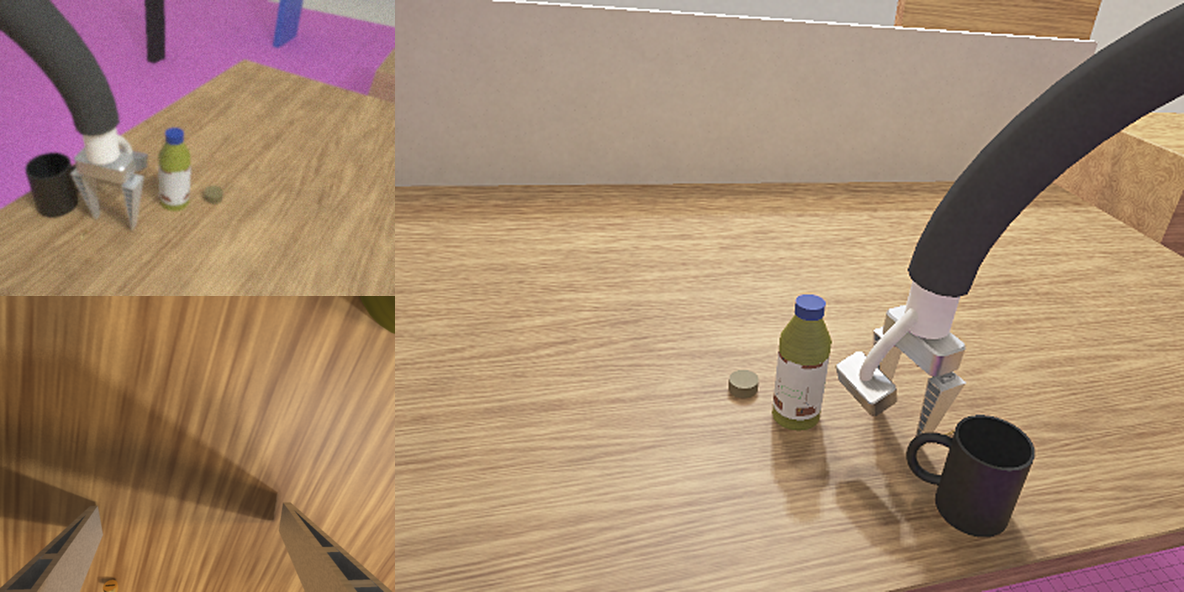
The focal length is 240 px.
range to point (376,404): 8 centimetres.
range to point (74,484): 8 centimetres.
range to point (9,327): 6 centimetres.
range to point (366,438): 8 centimetres.
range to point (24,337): 7 centimetres.
